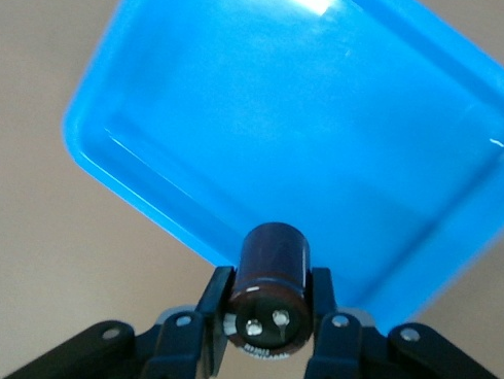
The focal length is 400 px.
Range to the capacitor, in millimeters? A rough figure will do. Number only.
=> 127
open gripper how much for the capacitor, in millimeters? A rough figure will do. Number only.
=> 25
Can u tell how long the capacitor is
Report lengths in millimeters. A rough figure will do. Number only.
=> 50
